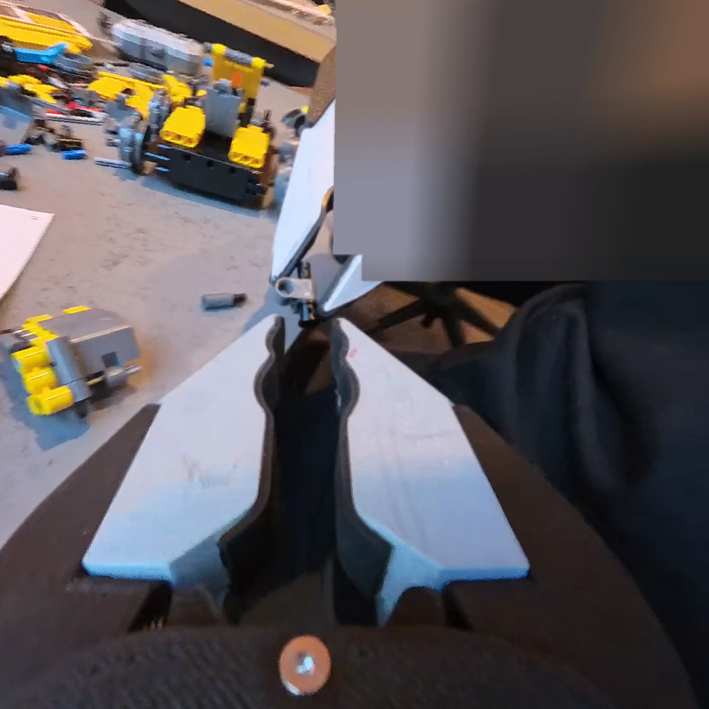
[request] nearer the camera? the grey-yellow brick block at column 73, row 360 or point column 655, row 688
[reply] point column 655, row 688
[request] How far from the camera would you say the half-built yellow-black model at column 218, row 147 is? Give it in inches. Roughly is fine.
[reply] approx. 13 inches
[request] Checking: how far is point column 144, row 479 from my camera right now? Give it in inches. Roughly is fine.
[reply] approx. 3 inches
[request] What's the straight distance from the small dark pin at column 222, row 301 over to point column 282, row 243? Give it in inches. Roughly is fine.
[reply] approx. 4 inches
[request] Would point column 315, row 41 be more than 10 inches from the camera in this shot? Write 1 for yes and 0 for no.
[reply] 1
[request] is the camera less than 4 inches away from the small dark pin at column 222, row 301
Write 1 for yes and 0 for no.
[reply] 0
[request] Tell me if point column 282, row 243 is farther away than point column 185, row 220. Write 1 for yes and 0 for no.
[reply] 0
